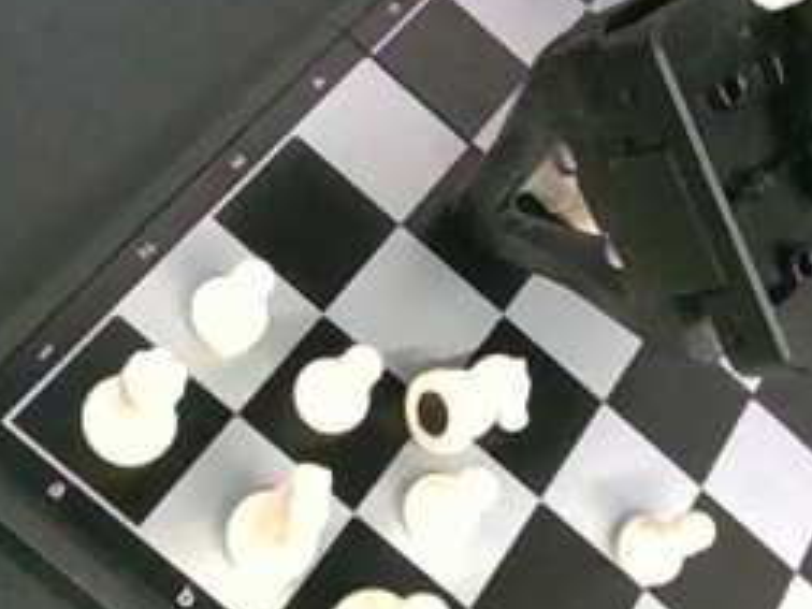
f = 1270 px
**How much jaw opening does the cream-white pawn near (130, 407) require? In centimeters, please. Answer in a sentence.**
The estimated width of the cream-white pawn near (130, 407) is 1.8 centimeters.

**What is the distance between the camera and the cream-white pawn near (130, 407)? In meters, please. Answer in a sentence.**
Measured from the camera, the cream-white pawn near (130, 407) is 0.243 meters away.

